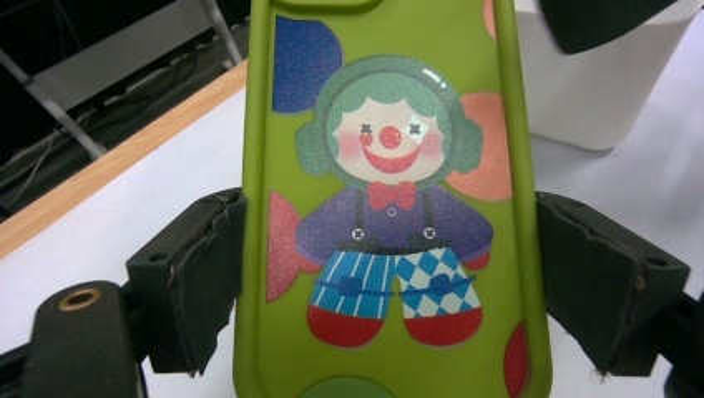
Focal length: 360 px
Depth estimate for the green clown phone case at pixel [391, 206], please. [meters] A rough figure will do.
Looks like 0.09 m.
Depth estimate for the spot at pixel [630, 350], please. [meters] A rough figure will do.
Looks like 0.06 m.
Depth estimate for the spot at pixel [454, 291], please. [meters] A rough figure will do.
Looks like 0.08 m.
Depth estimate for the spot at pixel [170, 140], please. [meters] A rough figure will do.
Looks like 0.38 m.
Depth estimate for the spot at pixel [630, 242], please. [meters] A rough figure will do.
Looks like 0.06 m.
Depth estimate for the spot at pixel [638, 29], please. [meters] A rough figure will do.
Looks like 0.18 m.
